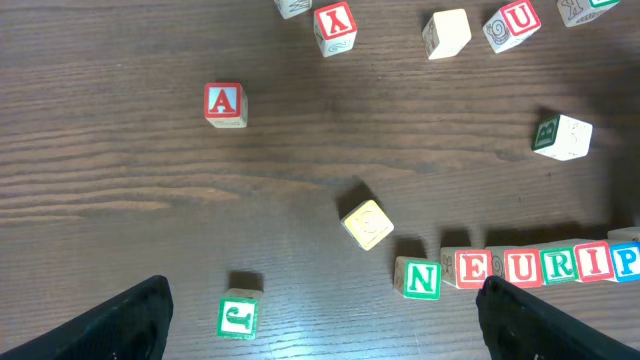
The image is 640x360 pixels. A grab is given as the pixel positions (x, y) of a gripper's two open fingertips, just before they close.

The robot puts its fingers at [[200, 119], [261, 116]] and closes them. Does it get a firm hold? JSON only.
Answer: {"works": true}

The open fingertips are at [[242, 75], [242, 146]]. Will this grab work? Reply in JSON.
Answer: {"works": true}

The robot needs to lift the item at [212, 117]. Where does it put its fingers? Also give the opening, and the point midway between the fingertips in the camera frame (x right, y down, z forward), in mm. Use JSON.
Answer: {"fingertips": [[201, 111], [259, 110]], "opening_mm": 51, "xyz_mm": [-82, -62, 289]}

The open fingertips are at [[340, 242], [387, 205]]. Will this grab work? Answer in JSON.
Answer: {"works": true}

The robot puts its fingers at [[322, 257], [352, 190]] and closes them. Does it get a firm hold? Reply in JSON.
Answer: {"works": false, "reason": "slips"}

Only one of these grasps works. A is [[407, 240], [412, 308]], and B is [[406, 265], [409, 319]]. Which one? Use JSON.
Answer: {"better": "A", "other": "finger_hits_object"}

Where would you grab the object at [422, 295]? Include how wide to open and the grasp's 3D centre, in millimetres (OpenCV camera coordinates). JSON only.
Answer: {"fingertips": [[412, 247], [414, 301]], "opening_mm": 45, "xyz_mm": [78, 81, 280]}

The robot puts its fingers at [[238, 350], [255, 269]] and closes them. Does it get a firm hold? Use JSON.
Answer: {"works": true}

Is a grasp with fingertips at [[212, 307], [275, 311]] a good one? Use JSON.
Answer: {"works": true}

